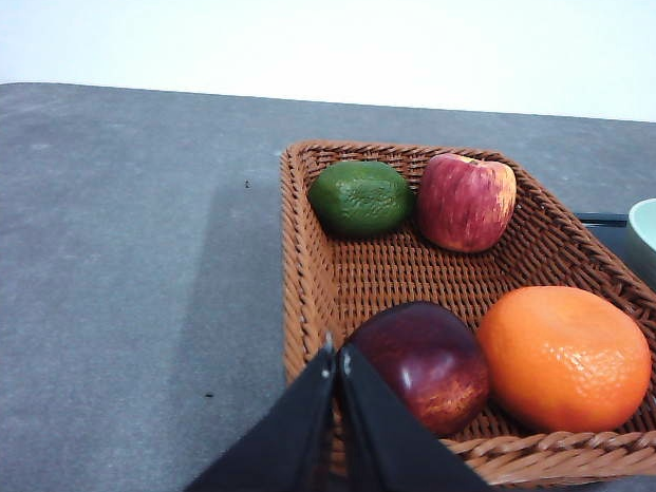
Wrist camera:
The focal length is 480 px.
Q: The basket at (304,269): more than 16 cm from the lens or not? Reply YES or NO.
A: YES
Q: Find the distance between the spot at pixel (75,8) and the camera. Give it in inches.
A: 24.7
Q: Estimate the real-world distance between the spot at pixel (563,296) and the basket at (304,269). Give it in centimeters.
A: 12.9
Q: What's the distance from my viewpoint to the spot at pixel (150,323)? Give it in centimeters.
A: 29.9
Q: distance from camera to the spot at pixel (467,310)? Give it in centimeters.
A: 31.4
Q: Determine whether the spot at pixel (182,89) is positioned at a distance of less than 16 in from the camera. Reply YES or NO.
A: NO
